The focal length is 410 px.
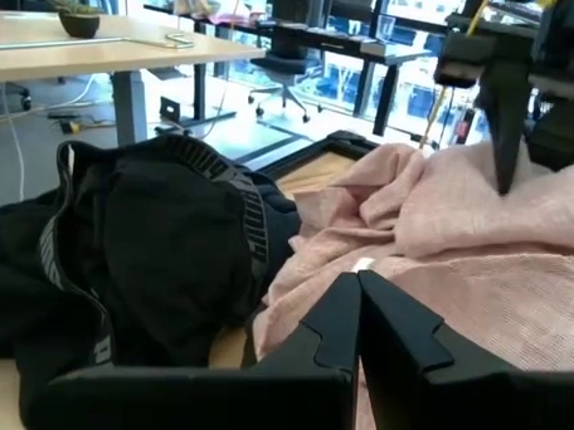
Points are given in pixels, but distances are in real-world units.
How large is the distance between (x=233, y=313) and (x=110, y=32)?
4.417 feet

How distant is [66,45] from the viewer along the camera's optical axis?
108.8 cm

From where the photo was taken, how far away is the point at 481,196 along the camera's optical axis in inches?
8.65

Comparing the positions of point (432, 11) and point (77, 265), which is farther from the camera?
point (432, 11)

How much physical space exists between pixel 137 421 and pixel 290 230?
38.1 cm

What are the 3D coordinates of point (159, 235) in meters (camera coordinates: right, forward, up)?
(-0.092, 0.301, -0.015)

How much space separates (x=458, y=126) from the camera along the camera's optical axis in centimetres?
329.1

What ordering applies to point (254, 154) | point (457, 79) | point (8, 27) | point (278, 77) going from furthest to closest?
point (278, 77), point (254, 154), point (8, 27), point (457, 79)

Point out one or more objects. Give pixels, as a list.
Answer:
- pink garment [510,269]

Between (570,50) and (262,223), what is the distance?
0.895 feet

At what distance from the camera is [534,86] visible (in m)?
0.25

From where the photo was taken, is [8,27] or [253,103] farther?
[253,103]

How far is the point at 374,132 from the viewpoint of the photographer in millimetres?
2456

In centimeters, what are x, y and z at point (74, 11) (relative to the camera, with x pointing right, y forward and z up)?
(-60.5, 120.7, 58.1)

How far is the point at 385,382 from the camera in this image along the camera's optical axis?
0.240 feet

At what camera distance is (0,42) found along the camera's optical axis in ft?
3.34

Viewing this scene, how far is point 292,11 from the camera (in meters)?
2.48
